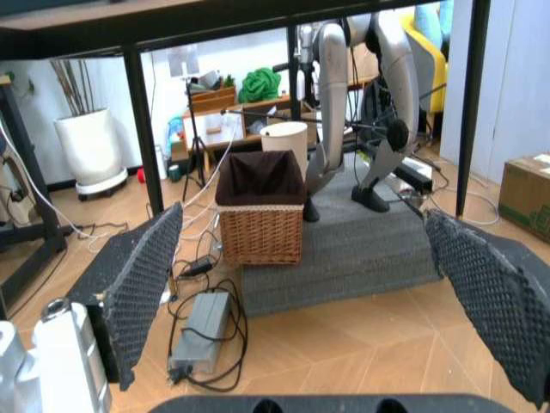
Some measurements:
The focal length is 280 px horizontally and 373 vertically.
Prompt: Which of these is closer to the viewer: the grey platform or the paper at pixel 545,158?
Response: the grey platform

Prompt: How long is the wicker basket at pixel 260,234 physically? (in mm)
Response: approx. 286 mm

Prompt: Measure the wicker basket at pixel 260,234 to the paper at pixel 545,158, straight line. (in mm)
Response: approx. 1318 mm

